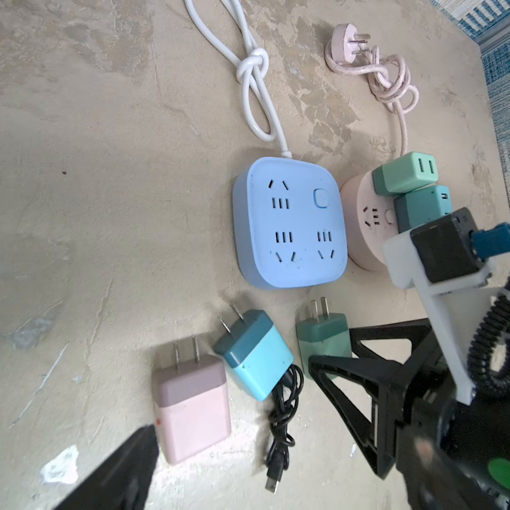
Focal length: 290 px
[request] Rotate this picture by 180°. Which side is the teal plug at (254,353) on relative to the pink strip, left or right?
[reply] right
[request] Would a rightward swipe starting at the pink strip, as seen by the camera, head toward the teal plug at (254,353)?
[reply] no
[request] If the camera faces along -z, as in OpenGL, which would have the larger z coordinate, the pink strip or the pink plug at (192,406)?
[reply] the pink plug
